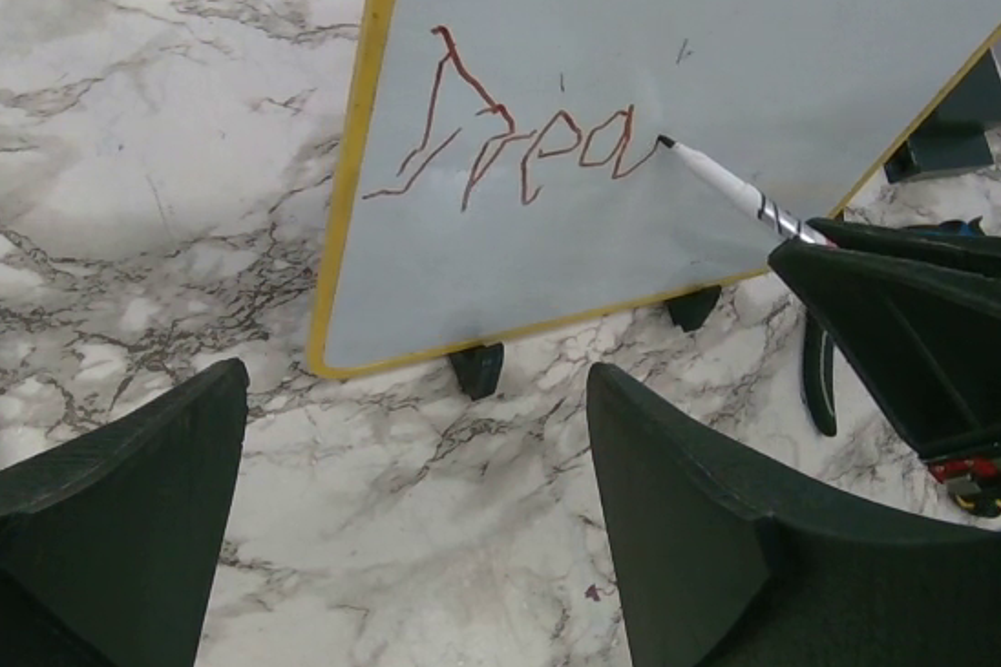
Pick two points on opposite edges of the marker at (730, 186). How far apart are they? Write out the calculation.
Actual size ≈ 6.6 cm
Edges: (658, 138), (816, 244)
Apparent size = sqrt((816 - 658)^2 + (244 - 138)^2) = 190 px
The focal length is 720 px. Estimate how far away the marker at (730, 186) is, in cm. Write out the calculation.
Depth = focal length * actual size / apparent size = 720 * 6.6 / 190 = 25.0 cm
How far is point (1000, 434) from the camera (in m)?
0.215
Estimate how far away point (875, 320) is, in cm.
23.5
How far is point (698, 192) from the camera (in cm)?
30.4
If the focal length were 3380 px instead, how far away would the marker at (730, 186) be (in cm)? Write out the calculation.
Depth = focal length * actual size / apparent size = 3380 * 6.6 / 190 = 117.4 cm
